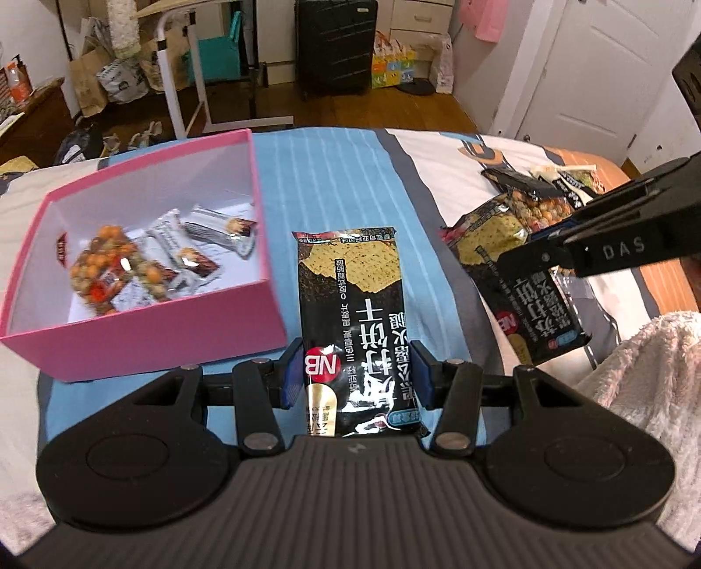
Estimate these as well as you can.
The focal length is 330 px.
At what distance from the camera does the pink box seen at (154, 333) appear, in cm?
21 centimetres
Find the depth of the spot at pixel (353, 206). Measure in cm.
41 centimetres
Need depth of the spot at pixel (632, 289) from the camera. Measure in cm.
36 centimetres
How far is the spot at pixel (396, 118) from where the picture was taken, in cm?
139 centimetres
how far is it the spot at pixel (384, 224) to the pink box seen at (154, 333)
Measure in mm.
288 millimetres
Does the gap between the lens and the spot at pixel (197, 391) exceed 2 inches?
Yes
